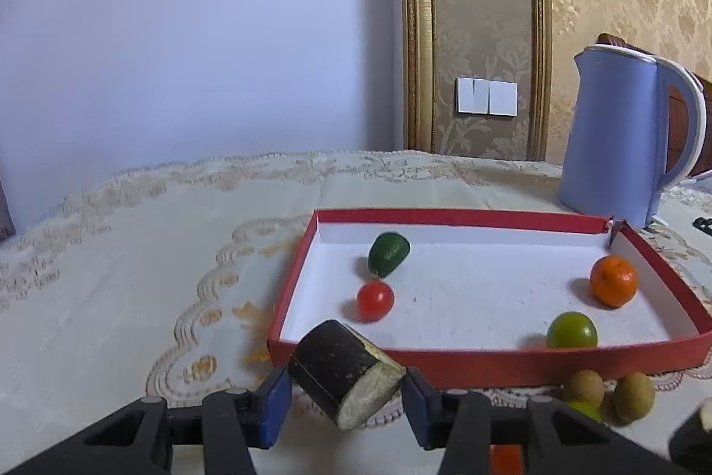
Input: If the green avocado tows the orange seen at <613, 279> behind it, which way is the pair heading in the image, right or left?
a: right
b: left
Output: b
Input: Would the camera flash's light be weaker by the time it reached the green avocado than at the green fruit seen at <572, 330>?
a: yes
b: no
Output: a
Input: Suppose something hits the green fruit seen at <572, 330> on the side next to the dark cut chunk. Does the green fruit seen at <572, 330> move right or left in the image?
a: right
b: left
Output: a
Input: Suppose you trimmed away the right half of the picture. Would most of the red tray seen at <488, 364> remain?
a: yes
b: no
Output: b
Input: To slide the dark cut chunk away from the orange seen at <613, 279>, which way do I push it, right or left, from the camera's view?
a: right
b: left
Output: b
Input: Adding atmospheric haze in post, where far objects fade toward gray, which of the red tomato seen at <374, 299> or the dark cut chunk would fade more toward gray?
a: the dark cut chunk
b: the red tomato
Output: b
